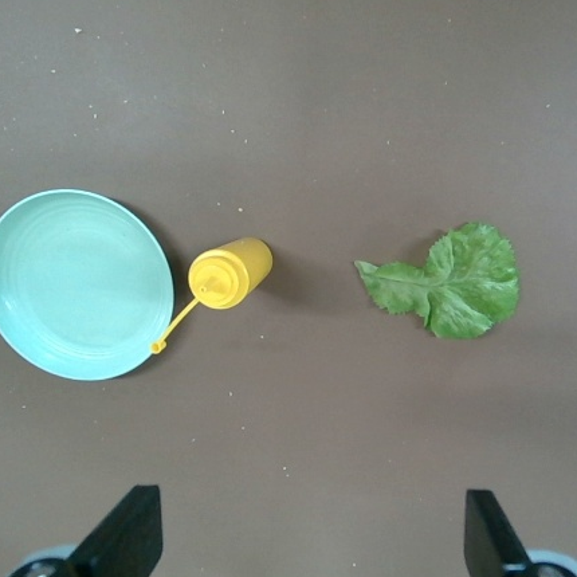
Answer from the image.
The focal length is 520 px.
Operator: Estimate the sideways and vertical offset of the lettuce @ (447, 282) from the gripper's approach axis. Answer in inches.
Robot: right 4.4 inches, then up 1.8 inches
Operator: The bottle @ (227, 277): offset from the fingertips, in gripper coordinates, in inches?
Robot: left 3.2 inches, then up 2.3 inches, then forward 9.5 inches
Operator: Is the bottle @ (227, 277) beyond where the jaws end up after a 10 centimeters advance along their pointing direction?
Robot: yep
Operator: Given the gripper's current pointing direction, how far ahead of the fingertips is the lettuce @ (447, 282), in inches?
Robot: 14.9 inches
